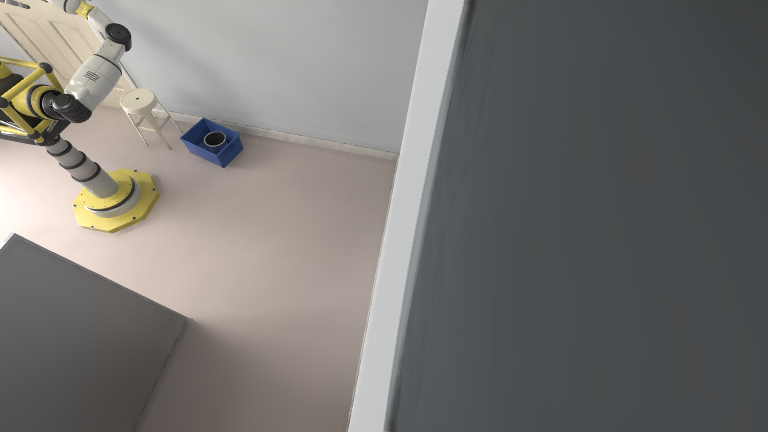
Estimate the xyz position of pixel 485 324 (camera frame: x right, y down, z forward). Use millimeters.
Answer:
(142, 152, 450)

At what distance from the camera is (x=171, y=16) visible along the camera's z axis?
2195 millimetres

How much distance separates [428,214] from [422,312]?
442 millimetres

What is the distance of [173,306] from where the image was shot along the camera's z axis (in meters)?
2.21

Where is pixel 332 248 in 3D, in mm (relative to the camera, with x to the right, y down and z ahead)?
(-406, 256, 2534)

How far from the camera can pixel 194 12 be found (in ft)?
7.03

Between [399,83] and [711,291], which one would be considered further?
[399,83]

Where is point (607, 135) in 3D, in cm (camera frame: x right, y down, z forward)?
(18.0, -6.5, 25.9)

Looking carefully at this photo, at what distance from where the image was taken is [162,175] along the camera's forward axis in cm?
274.5

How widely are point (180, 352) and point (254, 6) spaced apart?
2.26 meters

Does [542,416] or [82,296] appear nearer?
[542,416]

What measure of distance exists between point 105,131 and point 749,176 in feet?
12.98

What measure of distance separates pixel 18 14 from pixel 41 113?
1.47 meters

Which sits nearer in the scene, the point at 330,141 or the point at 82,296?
the point at 82,296

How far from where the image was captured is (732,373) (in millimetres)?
142

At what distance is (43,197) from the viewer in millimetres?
2548

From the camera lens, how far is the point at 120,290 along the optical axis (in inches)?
64.26

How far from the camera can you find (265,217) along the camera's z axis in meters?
2.62

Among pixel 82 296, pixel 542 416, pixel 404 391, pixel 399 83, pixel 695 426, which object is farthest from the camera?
pixel 399 83

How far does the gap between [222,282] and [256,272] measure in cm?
23.8

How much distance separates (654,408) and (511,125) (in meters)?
0.41

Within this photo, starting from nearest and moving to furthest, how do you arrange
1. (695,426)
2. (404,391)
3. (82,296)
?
1. (695,426)
2. (404,391)
3. (82,296)

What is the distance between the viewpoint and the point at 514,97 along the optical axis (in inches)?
19.99
